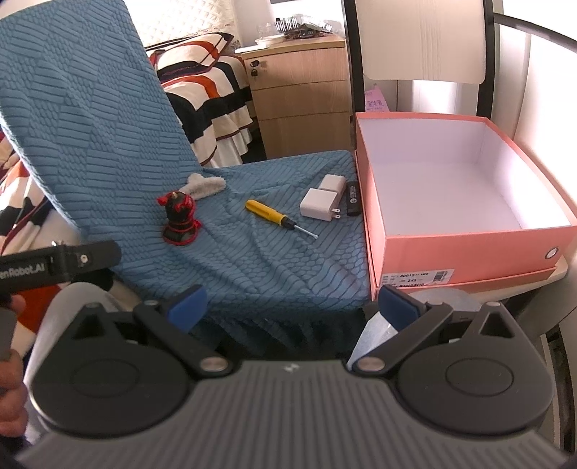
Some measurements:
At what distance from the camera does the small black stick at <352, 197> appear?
46.5 centimeters
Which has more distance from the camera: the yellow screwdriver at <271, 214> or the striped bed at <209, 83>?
the striped bed
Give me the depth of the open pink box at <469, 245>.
24.0 centimeters
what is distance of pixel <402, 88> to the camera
125.3 centimeters
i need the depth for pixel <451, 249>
24.6 centimeters
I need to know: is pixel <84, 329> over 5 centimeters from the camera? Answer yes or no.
yes
